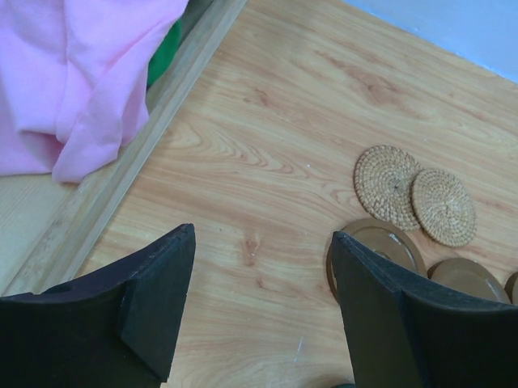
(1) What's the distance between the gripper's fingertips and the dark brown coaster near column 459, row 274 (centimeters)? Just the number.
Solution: 29.1
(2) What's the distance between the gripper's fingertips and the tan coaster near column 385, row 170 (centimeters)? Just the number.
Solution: 27.0
